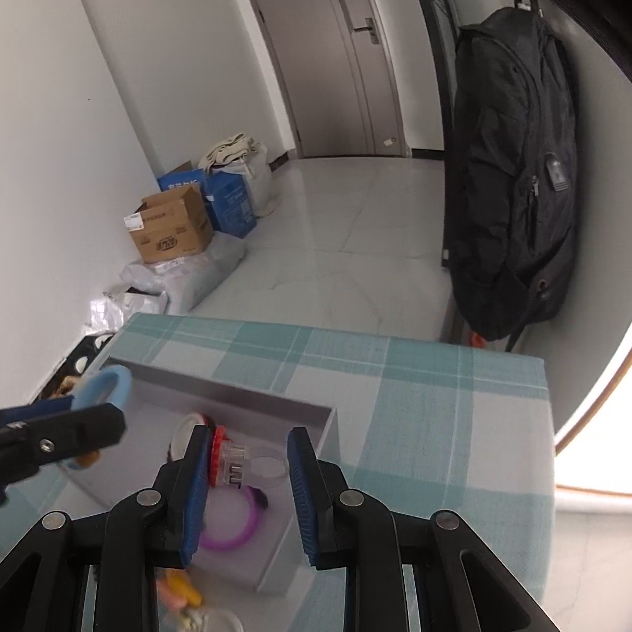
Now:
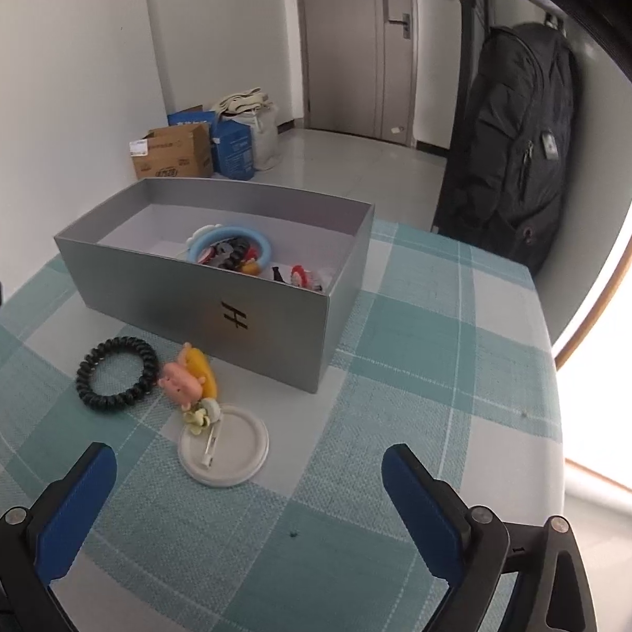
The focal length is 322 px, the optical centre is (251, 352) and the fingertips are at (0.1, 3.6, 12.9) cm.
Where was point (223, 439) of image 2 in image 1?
out of view
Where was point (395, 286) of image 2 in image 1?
[379, 449]
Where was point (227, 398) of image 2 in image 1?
[211, 600]
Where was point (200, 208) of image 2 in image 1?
[181, 392]
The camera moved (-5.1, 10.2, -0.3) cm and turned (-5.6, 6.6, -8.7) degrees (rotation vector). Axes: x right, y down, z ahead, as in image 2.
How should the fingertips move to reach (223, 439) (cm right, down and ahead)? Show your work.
Same point in image 1: out of view, so can't triangulate
Depth by eye: about 14.4 cm
Right of the camera = (x - centre x) * depth / focal length = (223 - 251) * 14.4 / 322 = -1.3 cm
Down from the camera = (y - centre y) * depth / focal length = (439 - 352) * 14.4 / 322 = 3.9 cm
From the fingertips = (right, down, depth) - fingertips = (-1.3, 3.9, 14.4) - (0.1, 3.6, 12.9) = (-1.4, 0.3, 1.5) cm
Would the fingertips close on that exact spot? maybe
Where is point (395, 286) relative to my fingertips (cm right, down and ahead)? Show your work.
Same point in image 1: (379, 449)
Lens distortion: too large to triangulate
Depth by eye: about 20.6 cm
Right of the camera: about 10.1 cm
Down from the camera: about -4.6 cm
From the fingertips = (right, down, depth) - fingertips = (10.1, -4.6, 20.6) - (0.1, 3.6, 12.9) = (10.0, -8.2, 7.7) cm
Would the fingertips close on that exact spot? no
